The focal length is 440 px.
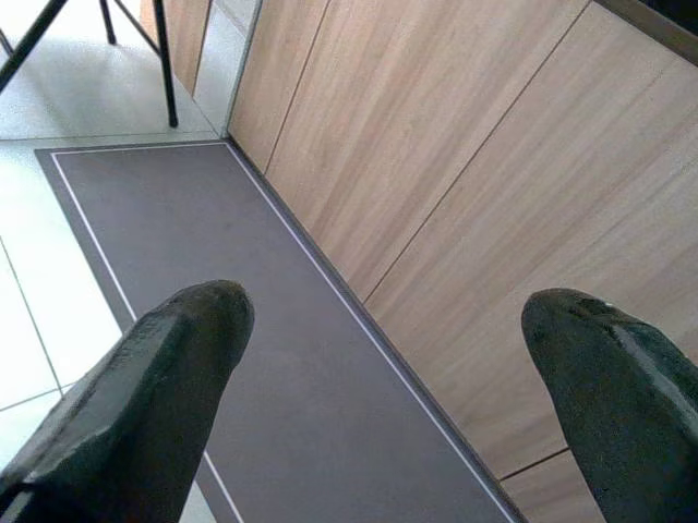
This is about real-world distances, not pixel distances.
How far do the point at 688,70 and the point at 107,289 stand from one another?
1.037m

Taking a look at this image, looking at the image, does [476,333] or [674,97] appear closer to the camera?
[674,97]

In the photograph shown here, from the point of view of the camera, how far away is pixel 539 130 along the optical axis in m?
0.699

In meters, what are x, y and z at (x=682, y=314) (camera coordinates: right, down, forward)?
(0.466, 0.081, 0.613)

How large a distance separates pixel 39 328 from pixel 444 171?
2.660 ft

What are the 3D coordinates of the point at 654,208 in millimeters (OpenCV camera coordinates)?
(424, -67, 606)

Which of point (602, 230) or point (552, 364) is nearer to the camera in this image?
point (552, 364)

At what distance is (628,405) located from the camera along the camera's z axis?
6.9cm

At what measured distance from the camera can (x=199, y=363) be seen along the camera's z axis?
75 millimetres

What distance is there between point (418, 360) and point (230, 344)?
3.172 ft

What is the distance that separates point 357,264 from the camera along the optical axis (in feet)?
3.578

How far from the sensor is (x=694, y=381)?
0.063m

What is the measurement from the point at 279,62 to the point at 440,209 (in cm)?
58.8

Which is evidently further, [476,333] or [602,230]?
[476,333]

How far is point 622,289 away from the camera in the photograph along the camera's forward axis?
66.3 cm

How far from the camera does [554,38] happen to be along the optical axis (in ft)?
2.136

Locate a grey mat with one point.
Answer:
[274,361]

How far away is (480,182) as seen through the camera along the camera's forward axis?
79.8cm
